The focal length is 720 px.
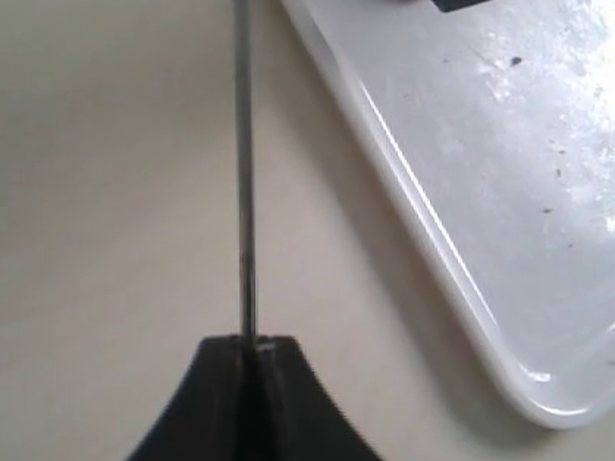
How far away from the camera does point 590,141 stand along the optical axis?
0.312 metres

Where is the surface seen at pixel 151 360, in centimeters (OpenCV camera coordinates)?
(-4.6, 3.8, 21.2)

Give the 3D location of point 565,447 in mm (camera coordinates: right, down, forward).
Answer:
(90, 75, 269)

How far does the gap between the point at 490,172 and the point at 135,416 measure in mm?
161

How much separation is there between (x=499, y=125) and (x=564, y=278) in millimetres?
63

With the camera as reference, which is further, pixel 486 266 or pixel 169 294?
pixel 486 266

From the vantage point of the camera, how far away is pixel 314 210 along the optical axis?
0.816 feet

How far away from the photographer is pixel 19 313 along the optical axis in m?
0.199

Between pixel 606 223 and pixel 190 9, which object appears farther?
pixel 606 223

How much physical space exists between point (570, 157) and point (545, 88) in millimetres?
30

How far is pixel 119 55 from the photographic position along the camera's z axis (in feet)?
0.761

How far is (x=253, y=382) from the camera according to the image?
0.102m

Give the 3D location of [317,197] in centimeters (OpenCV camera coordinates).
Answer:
(0.4, -1.1, 25.1)

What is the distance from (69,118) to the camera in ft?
0.719

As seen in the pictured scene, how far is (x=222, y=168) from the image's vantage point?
23.7cm

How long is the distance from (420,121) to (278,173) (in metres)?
0.064

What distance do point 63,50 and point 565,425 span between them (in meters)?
0.209

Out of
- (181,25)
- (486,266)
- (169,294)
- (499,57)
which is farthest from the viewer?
(499,57)

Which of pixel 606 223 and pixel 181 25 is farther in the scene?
pixel 606 223

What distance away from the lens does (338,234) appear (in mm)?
251

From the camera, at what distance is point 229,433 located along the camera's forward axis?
8.6cm

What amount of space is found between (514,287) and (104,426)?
0.155 m

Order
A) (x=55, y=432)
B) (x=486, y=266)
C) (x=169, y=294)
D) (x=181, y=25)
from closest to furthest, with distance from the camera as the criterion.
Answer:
(x=55, y=432) → (x=169, y=294) → (x=181, y=25) → (x=486, y=266)
